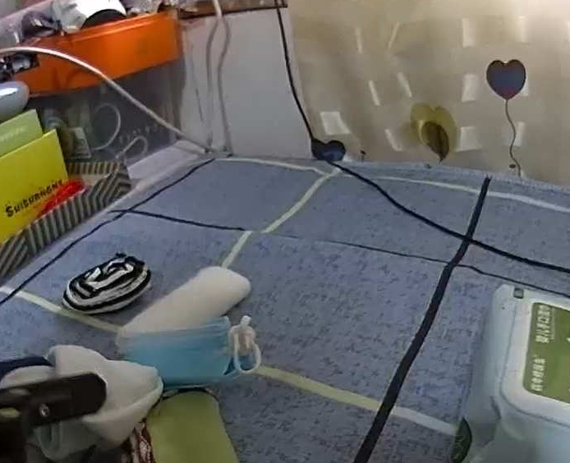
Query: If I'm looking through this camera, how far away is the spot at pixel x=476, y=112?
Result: 52.8 cm
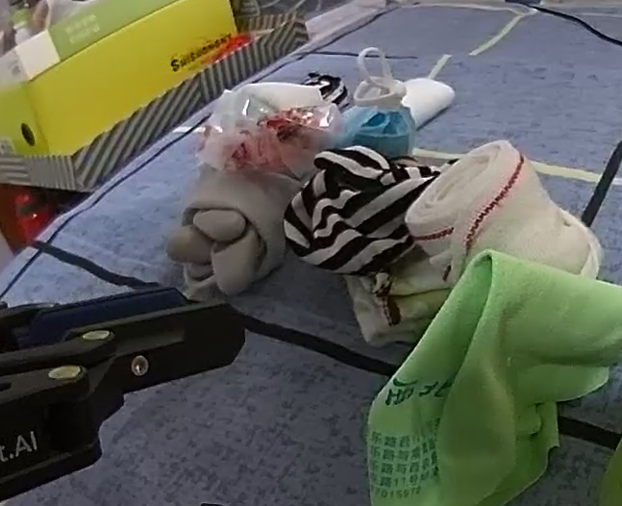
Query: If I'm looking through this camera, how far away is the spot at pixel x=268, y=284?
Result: 28.7 cm
